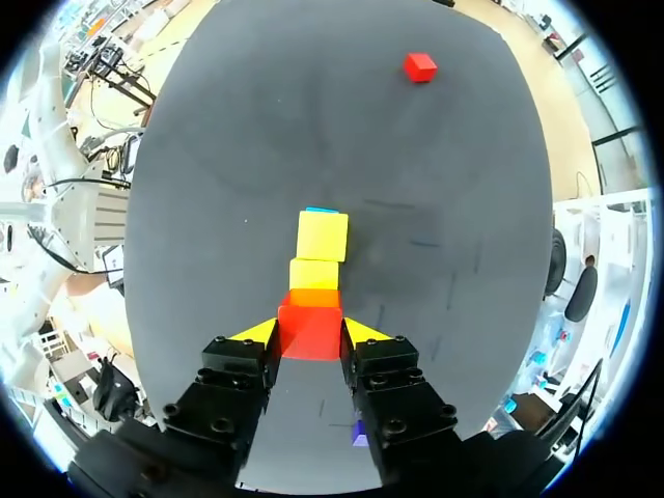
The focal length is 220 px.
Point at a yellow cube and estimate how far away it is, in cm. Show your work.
Position in the image: (309, 274)
Opposite edges: (289, 273), (337, 273)
Apparent span = 337 − 289 = 48 px
Real span ≈ 3.0 cm
Distance from the camera = focal length × real span / apparent span = 220 × 3.0 / 48 = 13.8 cm
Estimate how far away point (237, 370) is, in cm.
6.3
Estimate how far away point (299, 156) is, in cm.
22.4
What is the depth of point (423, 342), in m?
0.219
